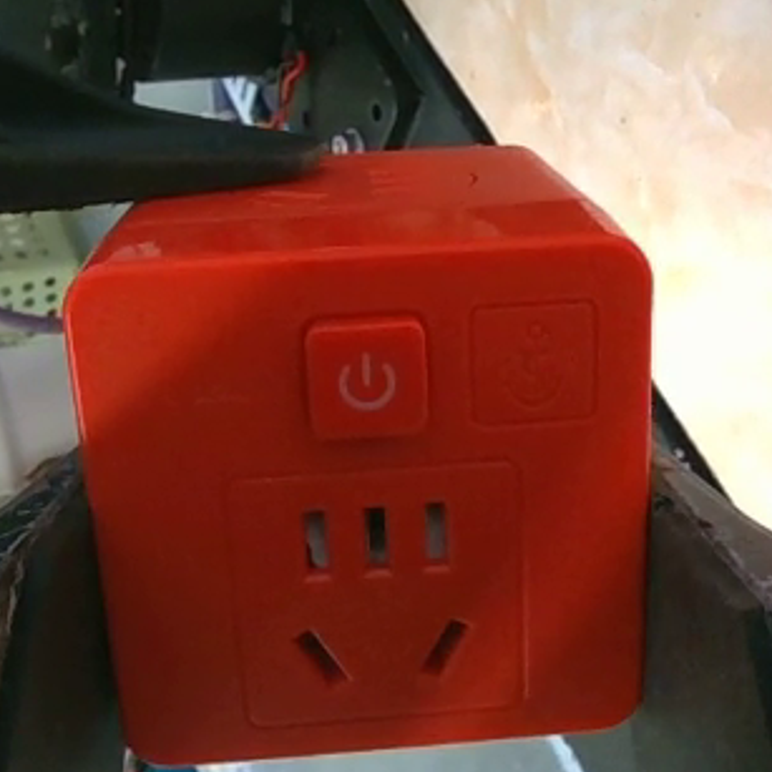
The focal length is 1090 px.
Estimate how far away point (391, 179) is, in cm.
13.5
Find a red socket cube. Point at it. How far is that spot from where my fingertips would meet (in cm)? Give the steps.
Where the fingertips would meet: pixel (391, 449), depth ≈ 14.9 cm
Red socket cube: pixel (363, 443), depth ≈ 11.0 cm
Ahead = object depth - fingertip depth = 11.0 - 14.9 = -3.9 cm
Right of the fingertips ≈ -0.2 cm
Down from the fingertips ≈ -0.6 cm
Distance = sqrt(ahead^2 + right^2 + down^2) = sqrt((-3.9)^2 + (-0.2)^2 + (-0.6)^2) = 4.0 cm
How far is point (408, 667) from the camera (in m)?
0.12
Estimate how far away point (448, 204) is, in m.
0.12
